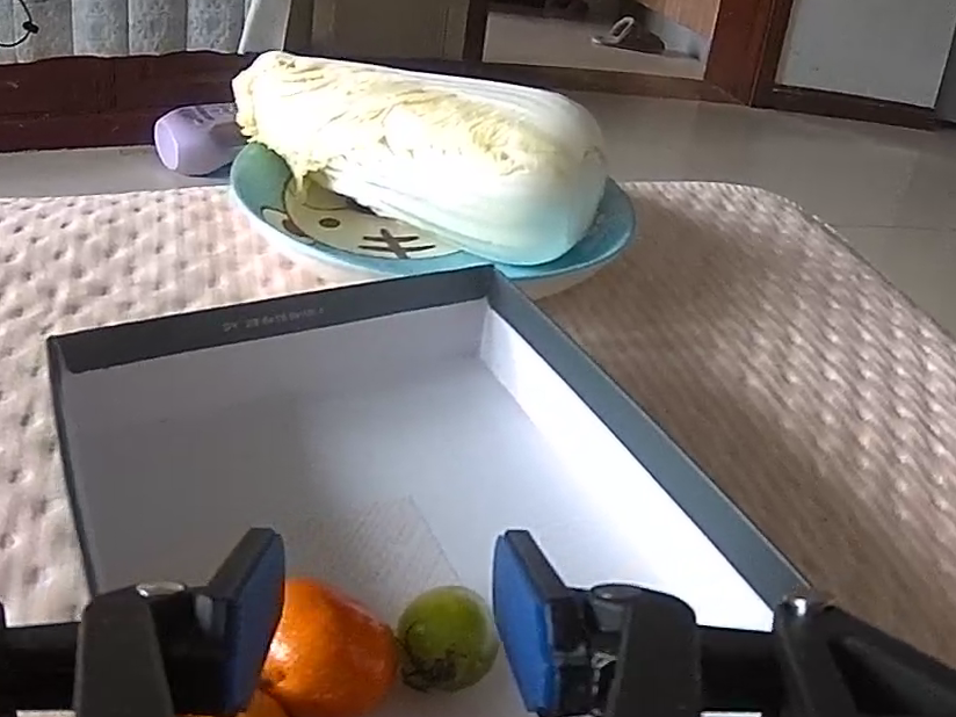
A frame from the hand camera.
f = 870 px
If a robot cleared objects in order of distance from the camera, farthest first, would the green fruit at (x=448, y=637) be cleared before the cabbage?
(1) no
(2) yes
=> (1) no
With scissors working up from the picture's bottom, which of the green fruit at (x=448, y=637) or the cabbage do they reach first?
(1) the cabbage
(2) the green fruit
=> (2) the green fruit
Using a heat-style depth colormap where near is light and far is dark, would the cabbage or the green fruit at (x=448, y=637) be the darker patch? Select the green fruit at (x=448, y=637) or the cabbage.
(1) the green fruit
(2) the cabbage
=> (2) the cabbage
